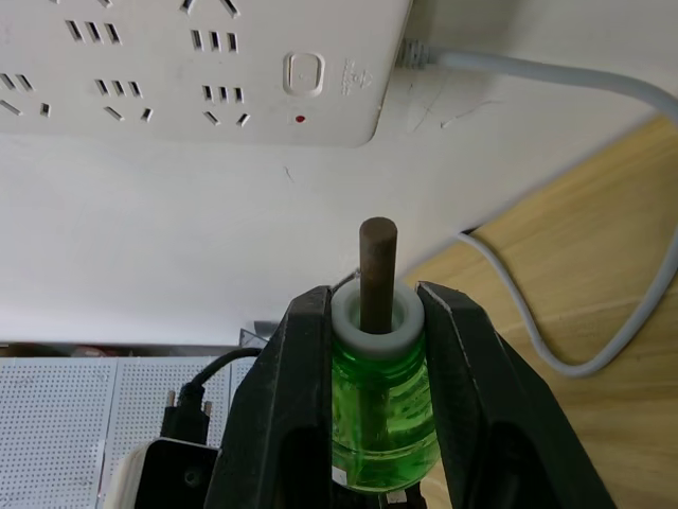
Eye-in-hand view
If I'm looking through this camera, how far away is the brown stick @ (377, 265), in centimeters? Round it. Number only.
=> 8
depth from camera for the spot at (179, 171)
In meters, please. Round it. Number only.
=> 0.31
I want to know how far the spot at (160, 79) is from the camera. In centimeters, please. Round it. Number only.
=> 16
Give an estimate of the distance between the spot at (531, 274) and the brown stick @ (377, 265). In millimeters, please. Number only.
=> 289
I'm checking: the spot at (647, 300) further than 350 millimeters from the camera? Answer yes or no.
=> No
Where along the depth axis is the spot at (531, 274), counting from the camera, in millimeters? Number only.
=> 330
